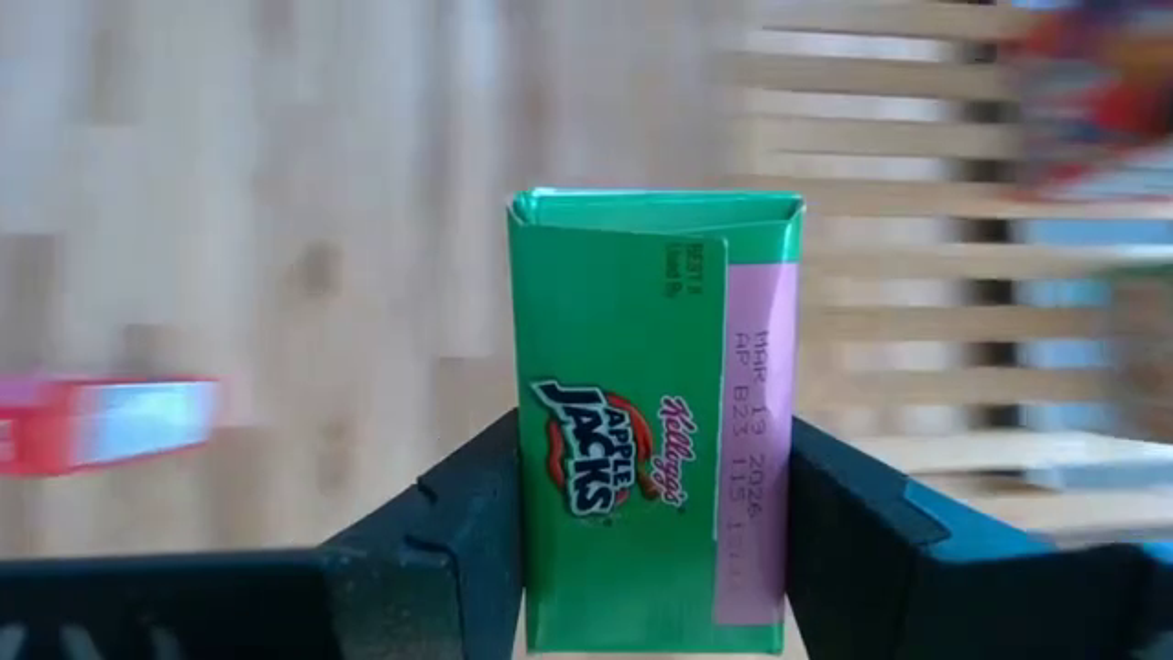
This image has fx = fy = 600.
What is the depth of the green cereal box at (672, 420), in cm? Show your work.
Physical size ~ 3.6 cm
Edges: (521, 420), (789, 420)
Size in pixels = 789 - 521 = 268 px
Distance from the camera = focal length * physical size / size in pixels = 600 * 3.6 / 268 = 8.1 cm
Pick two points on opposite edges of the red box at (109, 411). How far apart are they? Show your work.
Physical size ~ 4.1 cm
Edges: (109, 378), (109, 464)
Size in pixels = 464 - 378 = 86 px
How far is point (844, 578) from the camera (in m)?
0.07
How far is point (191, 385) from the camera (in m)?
0.34
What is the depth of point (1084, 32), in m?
0.23
